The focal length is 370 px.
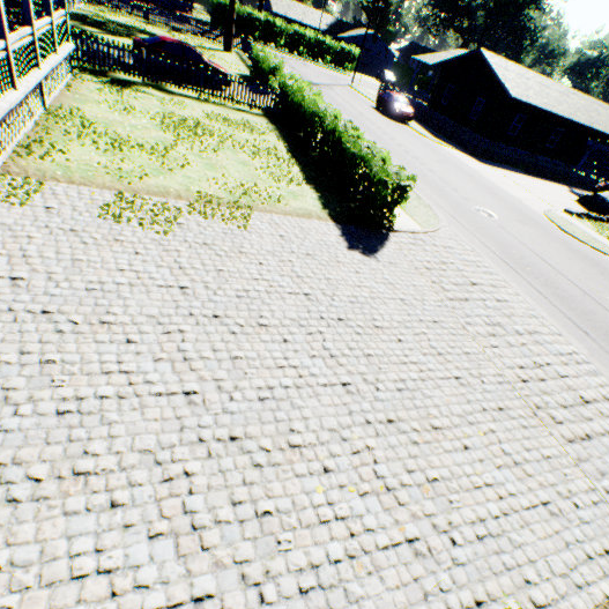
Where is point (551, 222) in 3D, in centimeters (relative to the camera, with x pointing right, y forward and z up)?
(1344, 1948, 441)

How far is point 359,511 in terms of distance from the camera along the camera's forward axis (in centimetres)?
452

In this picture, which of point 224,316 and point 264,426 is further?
point 224,316

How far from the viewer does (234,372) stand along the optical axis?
583 cm

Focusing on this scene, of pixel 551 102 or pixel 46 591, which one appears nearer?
pixel 46 591

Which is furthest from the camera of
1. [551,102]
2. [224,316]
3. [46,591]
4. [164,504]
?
[551,102]

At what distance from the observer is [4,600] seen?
3218mm

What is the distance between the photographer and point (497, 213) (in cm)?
1786

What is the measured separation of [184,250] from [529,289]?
10.4 metres

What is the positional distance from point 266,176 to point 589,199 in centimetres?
2516

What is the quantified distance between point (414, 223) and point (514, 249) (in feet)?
15.2

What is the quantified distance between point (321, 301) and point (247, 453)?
3952 mm

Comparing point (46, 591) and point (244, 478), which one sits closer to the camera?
point (46, 591)

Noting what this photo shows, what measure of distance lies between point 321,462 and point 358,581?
4.68ft

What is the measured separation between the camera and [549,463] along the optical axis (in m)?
5.91

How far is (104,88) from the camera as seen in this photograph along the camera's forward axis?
15833 mm

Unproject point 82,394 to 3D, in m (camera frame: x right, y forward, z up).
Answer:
(-2.86, 4.93, -1.18)

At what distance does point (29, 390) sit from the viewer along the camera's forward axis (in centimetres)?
482

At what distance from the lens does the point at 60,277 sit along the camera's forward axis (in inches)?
258

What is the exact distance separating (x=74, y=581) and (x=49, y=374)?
2.61 m

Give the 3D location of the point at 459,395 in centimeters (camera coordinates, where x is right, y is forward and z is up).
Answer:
(293, 670, -173)

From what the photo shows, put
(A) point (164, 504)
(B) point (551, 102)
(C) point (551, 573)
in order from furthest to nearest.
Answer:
(B) point (551, 102) → (C) point (551, 573) → (A) point (164, 504)

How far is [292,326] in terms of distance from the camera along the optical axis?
23.3 ft
